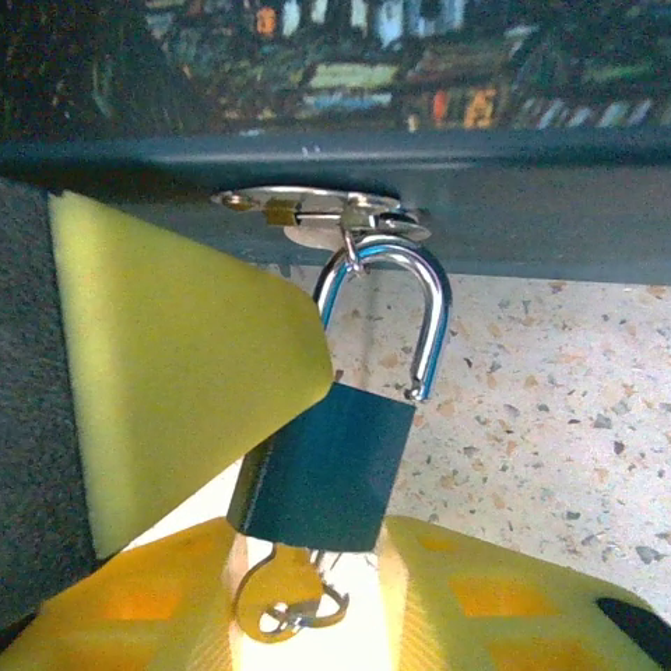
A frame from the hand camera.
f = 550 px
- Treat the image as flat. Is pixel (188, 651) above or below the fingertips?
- Below
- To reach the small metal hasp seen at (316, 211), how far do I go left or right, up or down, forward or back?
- Right by 0.0 inches, up by 2.1 inches, forward by 0.4 inches
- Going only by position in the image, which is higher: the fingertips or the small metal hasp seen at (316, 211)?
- The small metal hasp seen at (316, 211)
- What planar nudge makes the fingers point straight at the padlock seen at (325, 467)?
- Right by 0.1 inches, up by 0.6 inches
